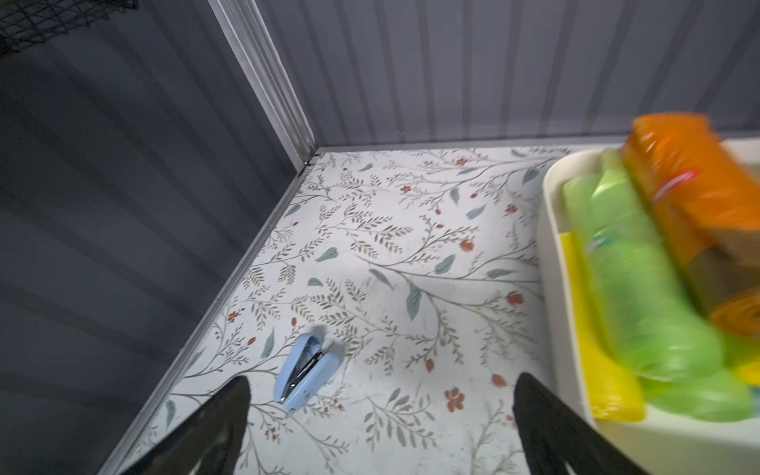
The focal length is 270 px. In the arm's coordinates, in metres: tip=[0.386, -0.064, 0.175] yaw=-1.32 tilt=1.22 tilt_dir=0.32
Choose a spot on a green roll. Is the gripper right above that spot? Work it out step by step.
Green roll: at (663, 342)
Going straight down, the gripper lands at: (416, 447)
Offset right in the picture ≈ 0.144 m
Offset up in the picture ≈ 0.029 m
Picture right, in the arm's axes = (cos(yaw), sin(yaw)) = (cos(-1.32), sin(-1.32)) = (0.248, -0.969)
Picture up, in the arm's axes = (-sin(yaw), cos(yaw)) = (0.969, 0.248)
Move = offset right × picture right + offset up × picture up = 0.144 × (0.248, -0.969) + 0.029 × (0.969, 0.248) = (0.064, -0.132) m
Target = tip + move = (0.386, -0.064) + (0.064, -0.132) = (0.450, -0.196) m
Distance to move = √(0.064² + (-0.132)²) = 0.147 m
Lined up (within 0.02 m)? 0.147 ≥ 0.02, so no
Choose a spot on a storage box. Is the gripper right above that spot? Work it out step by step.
Storage box: at (671, 444)
Going straight down, the gripper lands at: (416, 447)
Offset right in the picture ≈ 0.169 m
Offset up in the picture ≈ -0.004 m
Picture right, in the arm's axes = (cos(yaw), sin(yaw)) = (cos(-1.32), sin(-1.32)) = (0.248, -0.969)
Picture up, in the arm's axes = (-sin(yaw), cos(yaw)) = (0.969, 0.248)
Move = offset right × picture right + offset up × picture up = 0.169 × (0.248, -0.969) + (-0.004) × (0.969, 0.248) = (0.038, -0.165) m
Target = tip + move = (0.386, -0.064) + (0.038, -0.165) = (0.424, -0.229) m
Distance to move = √(0.038² + (-0.165)²) = 0.169 m
Lined up (within 0.02 m)? 0.169 ≥ 0.02, so no
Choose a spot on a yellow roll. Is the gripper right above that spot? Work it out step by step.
Yellow roll: at (616, 394)
Going straight down, the gripper lands at: (416, 447)
Offset right in the picture ≈ 0.130 m
Offset up in the picture ≈ 0.016 m
Picture right, in the arm's axes = (cos(yaw), sin(yaw)) = (cos(-1.32), sin(-1.32)) = (0.248, -0.969)
Picture up, in the arm's axes = (-sin(yaw), cos(yaw)) = (0.969, 0.248)
Move = offset right × picture right + offset up × picture up = 0.130 × (0.248, -0.969) + 0.016 × (0.969, 0.248) = (0.048, -0.122) m
Target = tip + move = (0.386, -0.064) + (0.048, -0.122) = (0.434, -0.186) m
Distance to move = √(0.048² + (-0.122)²) = 0.131 m
Lined up (within 0.02 m)? 0.131 ≥ 0.02, so no
